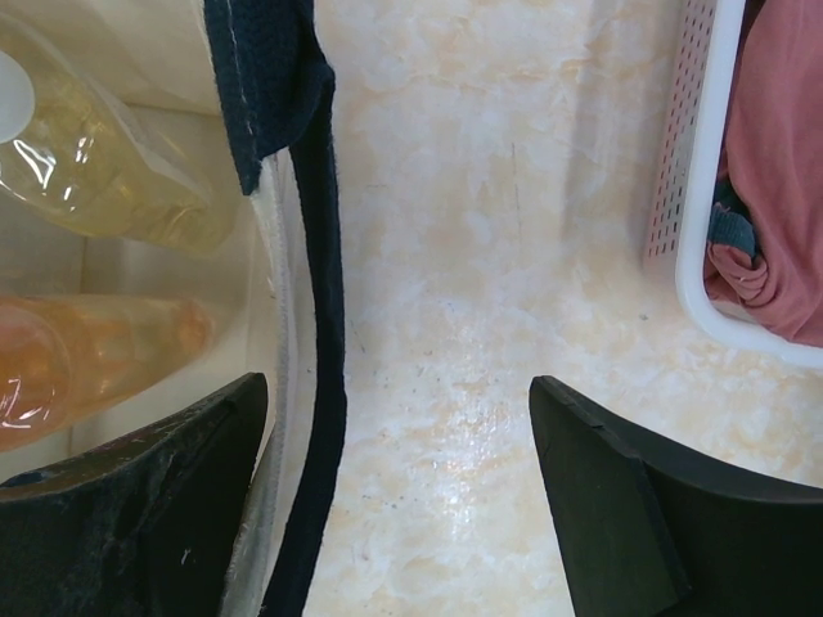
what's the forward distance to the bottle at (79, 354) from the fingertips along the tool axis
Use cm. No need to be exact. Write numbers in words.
Two centimetres.

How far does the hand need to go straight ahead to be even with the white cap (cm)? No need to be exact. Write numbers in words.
Seven centimetres.

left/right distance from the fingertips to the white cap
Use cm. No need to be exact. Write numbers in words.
Left twelve centimetres.

